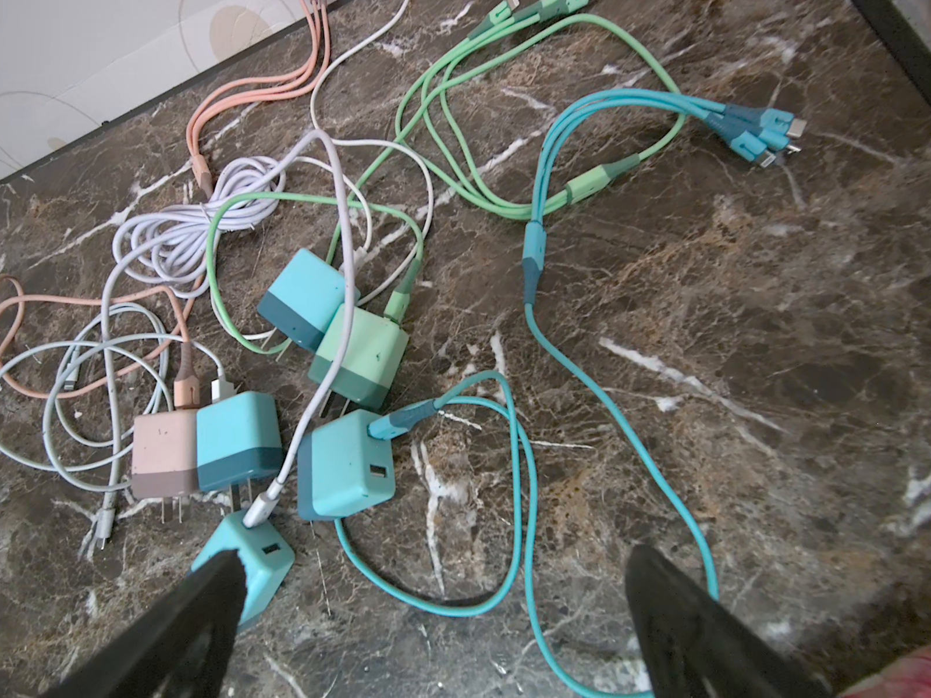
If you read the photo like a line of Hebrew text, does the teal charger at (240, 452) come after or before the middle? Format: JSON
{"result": "after"}

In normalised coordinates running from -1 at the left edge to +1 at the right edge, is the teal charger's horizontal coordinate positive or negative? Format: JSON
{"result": "negative"}

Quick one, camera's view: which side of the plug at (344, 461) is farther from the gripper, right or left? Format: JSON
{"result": "left"}

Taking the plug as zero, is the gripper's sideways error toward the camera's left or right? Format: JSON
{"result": "right"}

